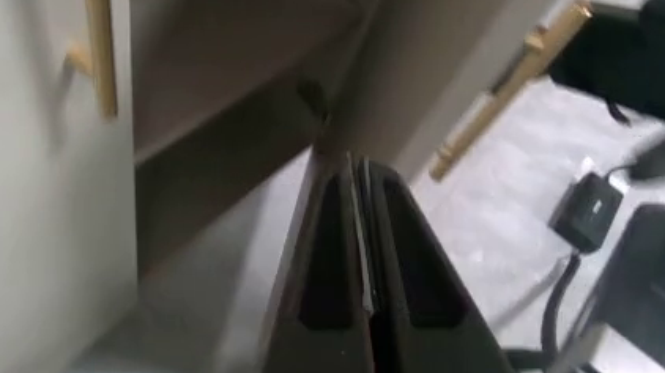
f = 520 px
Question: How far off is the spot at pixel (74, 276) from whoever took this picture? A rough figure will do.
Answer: 47 cm

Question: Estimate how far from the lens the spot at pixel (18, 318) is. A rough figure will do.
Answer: 44 cm

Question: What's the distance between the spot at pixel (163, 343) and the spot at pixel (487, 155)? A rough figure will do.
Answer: 78 cm

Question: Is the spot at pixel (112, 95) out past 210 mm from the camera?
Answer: yes

